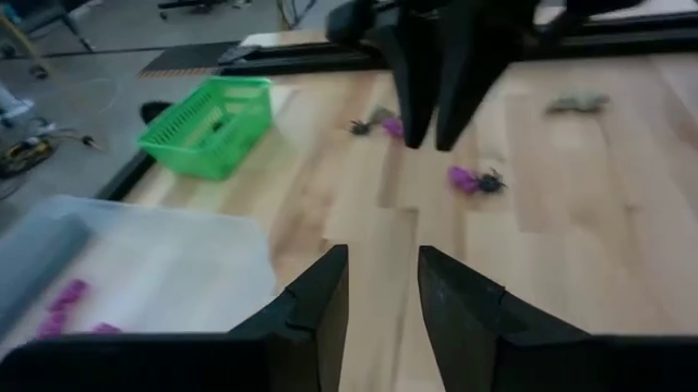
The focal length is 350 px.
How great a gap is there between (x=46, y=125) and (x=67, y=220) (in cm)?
302.1

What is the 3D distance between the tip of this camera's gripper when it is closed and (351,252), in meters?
0.213

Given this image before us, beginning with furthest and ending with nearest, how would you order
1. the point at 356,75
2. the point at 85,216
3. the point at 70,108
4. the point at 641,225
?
1. the point at 70,108
2. the point at 356,75
3. the point at 85,216
4. the point at 641,225

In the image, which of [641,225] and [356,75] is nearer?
[641,225]

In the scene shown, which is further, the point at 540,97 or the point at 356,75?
the point at 356,75

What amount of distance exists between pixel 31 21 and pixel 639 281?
16.345ft

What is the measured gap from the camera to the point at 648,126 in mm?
359

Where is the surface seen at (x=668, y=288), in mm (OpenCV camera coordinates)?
(226, 64, 250)

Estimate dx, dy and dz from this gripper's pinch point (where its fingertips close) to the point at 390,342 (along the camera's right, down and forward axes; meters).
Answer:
(0.018, 0.086, 0.149)

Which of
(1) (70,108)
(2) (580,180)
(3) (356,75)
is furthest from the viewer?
(1) (70,108)

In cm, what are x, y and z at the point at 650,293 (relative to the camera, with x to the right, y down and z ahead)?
(21.3, 6.7, 24.9)

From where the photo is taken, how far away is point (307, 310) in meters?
0.065

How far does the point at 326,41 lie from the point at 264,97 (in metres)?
0.211

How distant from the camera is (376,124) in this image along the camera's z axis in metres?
0.445

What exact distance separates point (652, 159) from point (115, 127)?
2865 millimetres

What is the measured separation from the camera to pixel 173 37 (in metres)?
3.397

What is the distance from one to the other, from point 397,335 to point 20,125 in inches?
139.70

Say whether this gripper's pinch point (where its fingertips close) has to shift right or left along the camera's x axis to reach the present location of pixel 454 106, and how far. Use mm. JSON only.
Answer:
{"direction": "right", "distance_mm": 46}

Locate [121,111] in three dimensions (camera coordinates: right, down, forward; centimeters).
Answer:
(-168.6, -64.2, 256.0)

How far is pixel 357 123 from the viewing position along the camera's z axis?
448 millimetres

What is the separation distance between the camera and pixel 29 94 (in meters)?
3.083

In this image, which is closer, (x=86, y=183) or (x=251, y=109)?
(x=251, y=109)

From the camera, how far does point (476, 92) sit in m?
0.197

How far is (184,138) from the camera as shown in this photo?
0.470 meters

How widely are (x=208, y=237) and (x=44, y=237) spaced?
18.0cm

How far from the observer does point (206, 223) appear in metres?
0.296

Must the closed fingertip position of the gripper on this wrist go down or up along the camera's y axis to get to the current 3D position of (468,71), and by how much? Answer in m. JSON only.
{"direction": "up", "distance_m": 0.087}
